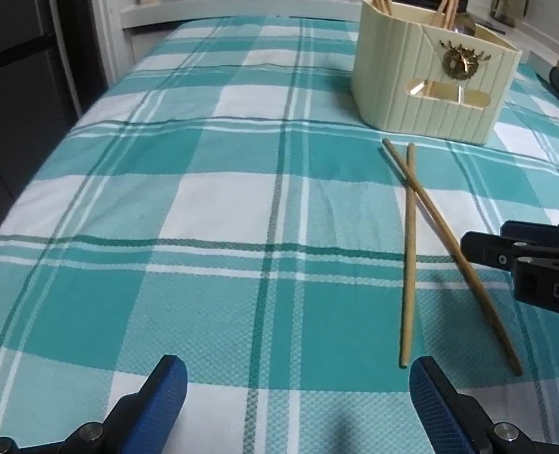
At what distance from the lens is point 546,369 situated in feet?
0.531

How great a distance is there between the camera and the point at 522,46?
64.8 cm

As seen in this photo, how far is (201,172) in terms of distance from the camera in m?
0.287

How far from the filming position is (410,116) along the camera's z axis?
327 millimetres

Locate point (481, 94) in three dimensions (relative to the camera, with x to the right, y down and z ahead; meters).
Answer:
(0.206, -0.145, 0.300)

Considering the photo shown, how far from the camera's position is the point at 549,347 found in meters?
0.173

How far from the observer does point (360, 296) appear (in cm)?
20.5

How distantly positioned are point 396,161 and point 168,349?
244 millimetres

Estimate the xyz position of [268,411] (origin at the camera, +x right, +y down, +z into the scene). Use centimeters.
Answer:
(-0.6, 9.1, 15.5)

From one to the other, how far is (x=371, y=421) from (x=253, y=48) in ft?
1.833

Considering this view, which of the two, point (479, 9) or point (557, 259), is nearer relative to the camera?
point (557, 259)

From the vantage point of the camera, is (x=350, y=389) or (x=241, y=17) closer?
(x=350, y=389)

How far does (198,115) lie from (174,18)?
20.55 inches

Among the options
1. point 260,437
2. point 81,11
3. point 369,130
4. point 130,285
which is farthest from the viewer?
point 81,11

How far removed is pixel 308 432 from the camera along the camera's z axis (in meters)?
0.147

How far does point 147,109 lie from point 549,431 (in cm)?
47.4

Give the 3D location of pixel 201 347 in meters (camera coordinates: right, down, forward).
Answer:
(-0.044, 0.065, 0.180)

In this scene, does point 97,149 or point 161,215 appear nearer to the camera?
point 161,215

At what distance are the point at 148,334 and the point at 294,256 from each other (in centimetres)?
10.4

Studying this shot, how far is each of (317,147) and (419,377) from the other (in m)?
0.246

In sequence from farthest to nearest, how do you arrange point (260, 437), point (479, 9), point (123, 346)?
point (479, 9) > point (123, 346) > point (260, 437)

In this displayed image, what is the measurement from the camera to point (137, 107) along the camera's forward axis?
379 mm

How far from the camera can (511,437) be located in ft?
0.200
